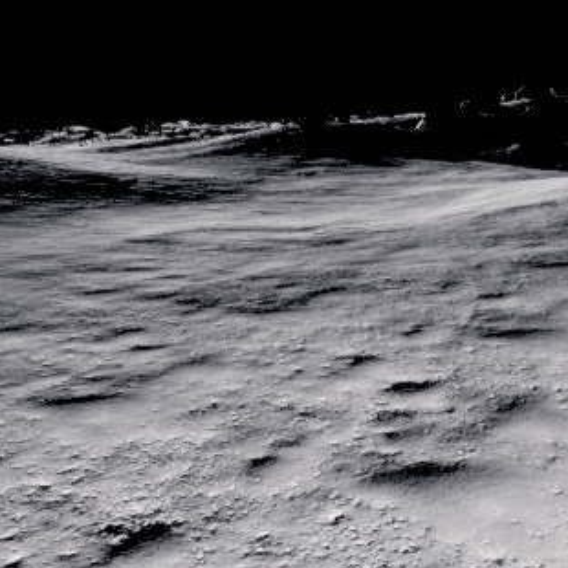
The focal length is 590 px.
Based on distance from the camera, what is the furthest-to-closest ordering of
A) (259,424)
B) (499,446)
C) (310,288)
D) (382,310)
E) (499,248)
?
(499,248)
(310,288)
(382,310)
(259,424)
(499,446)

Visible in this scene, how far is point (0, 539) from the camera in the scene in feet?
13.8

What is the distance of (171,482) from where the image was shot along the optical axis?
16.0 feet

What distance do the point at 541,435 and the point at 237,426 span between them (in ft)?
9.66

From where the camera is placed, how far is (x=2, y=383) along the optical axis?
7.59m

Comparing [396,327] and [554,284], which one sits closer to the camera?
[396,327]

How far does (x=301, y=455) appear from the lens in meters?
5.20

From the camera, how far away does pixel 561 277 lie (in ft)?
35.1

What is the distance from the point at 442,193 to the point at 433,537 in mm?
22319

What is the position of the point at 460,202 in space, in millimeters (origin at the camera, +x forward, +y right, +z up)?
(21518, 6330, 2780)

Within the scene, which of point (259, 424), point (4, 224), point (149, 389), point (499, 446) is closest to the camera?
point (499, 446)

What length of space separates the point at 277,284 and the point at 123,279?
11.8 ft

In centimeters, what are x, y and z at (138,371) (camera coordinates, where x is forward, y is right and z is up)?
(775, -194, -119)

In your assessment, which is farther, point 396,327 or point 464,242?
point 464,242

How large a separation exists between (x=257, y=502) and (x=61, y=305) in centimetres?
818

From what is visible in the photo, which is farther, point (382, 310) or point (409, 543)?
point (382, 310)

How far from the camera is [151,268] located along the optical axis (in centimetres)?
1430

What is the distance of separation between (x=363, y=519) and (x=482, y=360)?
3.73m

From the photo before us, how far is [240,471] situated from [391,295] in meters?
6.28

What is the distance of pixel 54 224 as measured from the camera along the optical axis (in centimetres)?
1983

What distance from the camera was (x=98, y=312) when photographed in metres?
10.9

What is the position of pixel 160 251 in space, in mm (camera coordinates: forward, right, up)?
(16032, -3310, 764)

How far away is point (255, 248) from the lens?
16198mm
